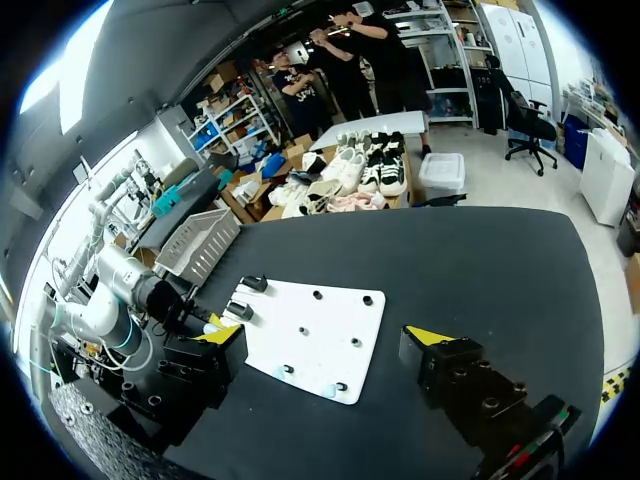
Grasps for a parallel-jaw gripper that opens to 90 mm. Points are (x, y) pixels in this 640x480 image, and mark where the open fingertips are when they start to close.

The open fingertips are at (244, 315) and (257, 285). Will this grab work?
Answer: No

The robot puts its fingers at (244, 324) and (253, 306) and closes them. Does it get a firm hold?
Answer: Yes

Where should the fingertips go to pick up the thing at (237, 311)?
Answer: [[238, 331], [249, 297]]

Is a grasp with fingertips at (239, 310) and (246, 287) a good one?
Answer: No

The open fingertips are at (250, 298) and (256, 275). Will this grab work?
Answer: Yes

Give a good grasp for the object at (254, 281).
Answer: [[252, 300], [262, 272]]

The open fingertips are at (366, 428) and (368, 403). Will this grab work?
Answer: No

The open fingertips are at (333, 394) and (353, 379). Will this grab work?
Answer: Yes

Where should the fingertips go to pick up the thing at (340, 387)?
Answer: [[342, 399], [344, 375]]

